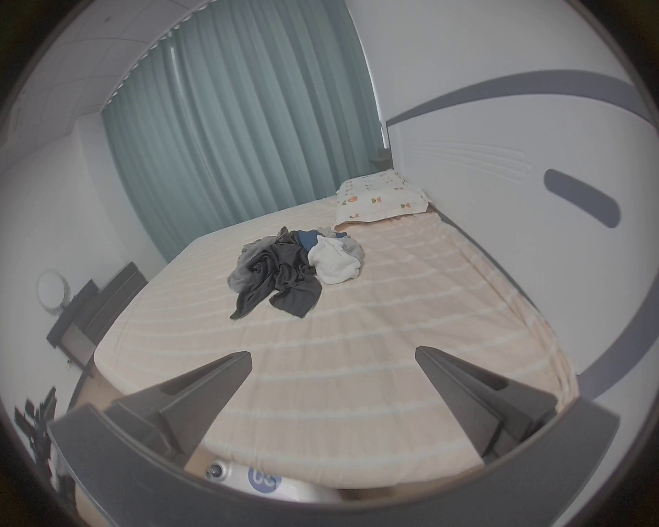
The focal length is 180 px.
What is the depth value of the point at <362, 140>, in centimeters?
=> ~135.8 cm.
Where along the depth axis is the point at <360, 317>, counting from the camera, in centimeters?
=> ~39.3 cm.
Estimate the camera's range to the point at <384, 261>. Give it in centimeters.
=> ~52.9 cm.
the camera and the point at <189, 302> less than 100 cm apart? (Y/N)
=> Y.
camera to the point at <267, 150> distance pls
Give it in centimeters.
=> ~138.9 cm.
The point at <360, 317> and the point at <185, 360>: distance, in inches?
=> ~20.7 in.
